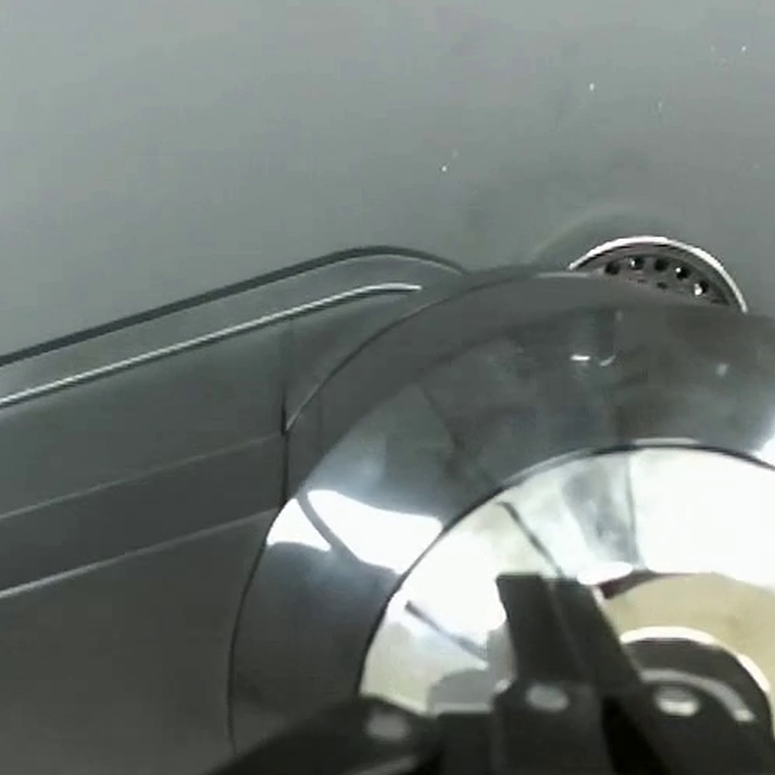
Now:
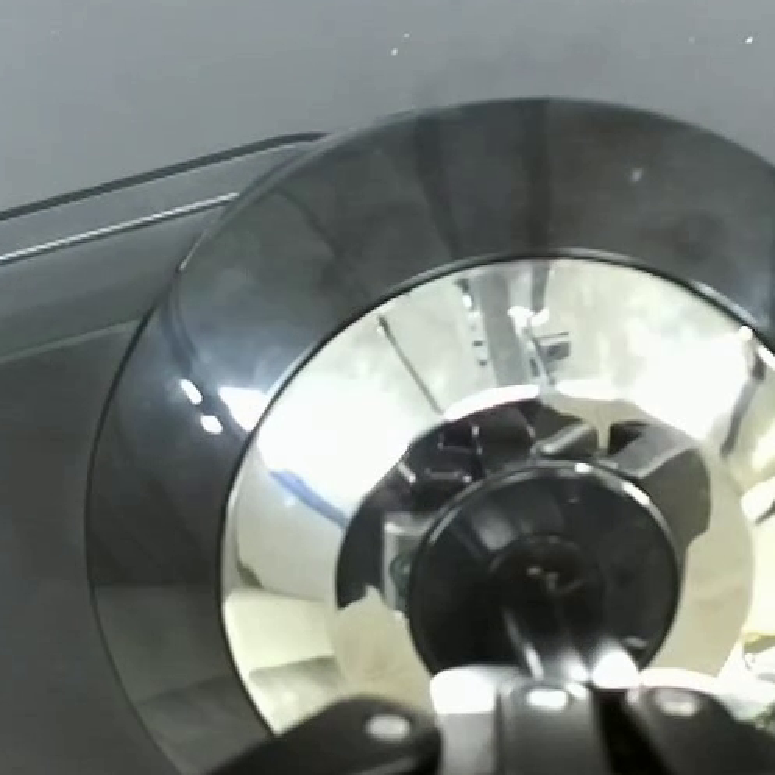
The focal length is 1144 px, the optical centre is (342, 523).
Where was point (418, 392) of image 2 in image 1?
[545, 565]
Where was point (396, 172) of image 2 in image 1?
[509, 375]
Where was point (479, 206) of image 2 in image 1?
[583, 403]
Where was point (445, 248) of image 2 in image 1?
[551, 442]
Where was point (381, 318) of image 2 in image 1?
[499, 505]
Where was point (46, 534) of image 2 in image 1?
[192, 698]
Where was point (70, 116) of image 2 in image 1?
[141, 242]
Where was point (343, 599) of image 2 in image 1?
hidden
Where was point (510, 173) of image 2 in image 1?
[610, 373]
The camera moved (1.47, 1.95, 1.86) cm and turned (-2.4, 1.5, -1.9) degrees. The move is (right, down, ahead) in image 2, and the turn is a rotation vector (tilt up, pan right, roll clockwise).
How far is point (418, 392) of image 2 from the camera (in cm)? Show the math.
In image 1: (545, 565)
Lens distortion: small
Without the rotation = (545, 565) rotated by (2.4, -1.5, 1.9) degrees = (513, 523)
Parallax in y = 523 - 392 = 131 px
Pixels from centre = 523 - 523 = 0 px
Depth = (focal length × move down - pixels from centre × move ahead) / parallax = (1144 × 1.95 - 0 × 1.86) / 131 = (2230.8 - 0) / 131 = 2230.8 / 131 = 17.0 cm
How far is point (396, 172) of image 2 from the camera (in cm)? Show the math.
In image 1: (509, 375)
Lens distortion: small
Without the rotation = (509, 375) rotated by (2.4, -1.5, 1.9) degrees = (485, 332)
Parallax in y = 332 - 172 = 160 px
Pixels from centre = 332 - 523 = -191 px
Depth = (focal length × move down - pixels from centre × move ahead) / parallax = (1144 × 1.95 - (-191) × 1.86) / 160 = (2230.8 - (-355.26)) / 160 = 2586.06 / 160 = 16.2 cm
